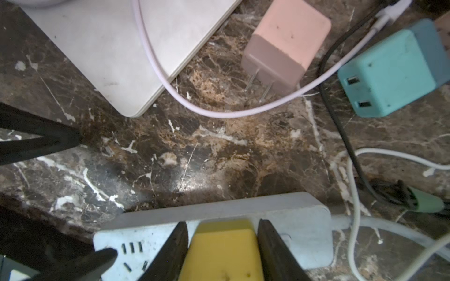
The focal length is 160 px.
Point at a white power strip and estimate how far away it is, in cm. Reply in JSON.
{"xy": [138, 232], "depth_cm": 11.6}
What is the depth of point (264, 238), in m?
0.082
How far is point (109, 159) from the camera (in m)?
0.139
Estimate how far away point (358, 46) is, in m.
0.117
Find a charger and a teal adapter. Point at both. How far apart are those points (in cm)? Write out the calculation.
Charger: at (289, 34), depth ≈ 9.8 cm
Teal adapter: at (402, 68), depth ≈ 9.7 cm
Offset in the image plane ≈ 7.2 cm
Depth offset = 9.8 - 9.7 = 0.1 cm
Straight-line distance = √(offset in the image plane² + depth offset²) = √(7.2² + 0.1²) = 7.2 cm
